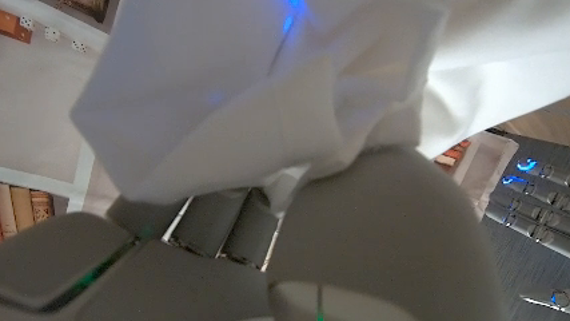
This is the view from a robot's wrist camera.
For this image, determine the depth of point [20, 62]. Use m. Format: JSON
Answer:
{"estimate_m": 0.376}
Looking at this photo, what's the depth of point [495, 169]? Use m. Format: JSON
Answer:
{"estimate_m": 0.864}
Work out how far point [24, 217] is from the camera's viewpoint. Use m. Format: JSON
Answer:
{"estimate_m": 0.415}
Please compute the straight-line distance between point [4, 96] and point [507, 262]. Use m. Format: JSON
Answer:
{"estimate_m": 2.213}
What is the Euclidean distance between point [20, 62] and point [31, 137]? Use m. Format: JSON
Answer:
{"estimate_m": 0.086}
